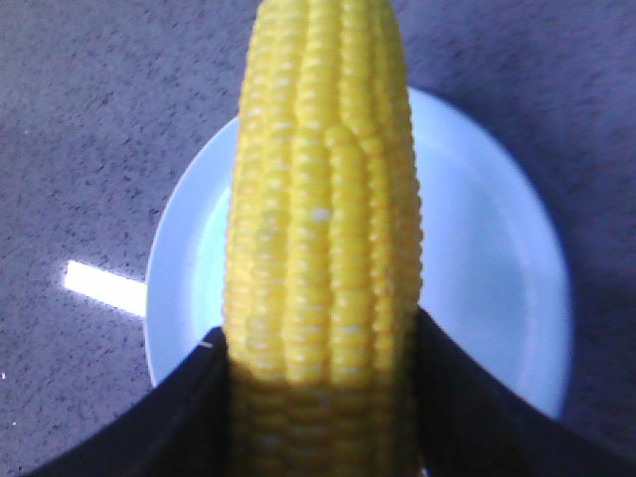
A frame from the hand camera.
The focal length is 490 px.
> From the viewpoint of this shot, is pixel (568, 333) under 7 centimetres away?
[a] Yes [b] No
b
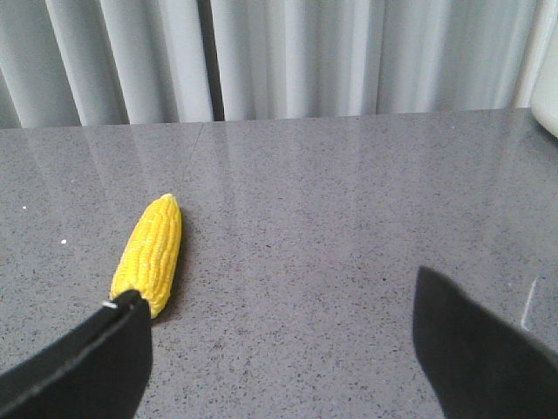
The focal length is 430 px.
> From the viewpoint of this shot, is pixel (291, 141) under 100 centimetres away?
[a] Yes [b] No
a
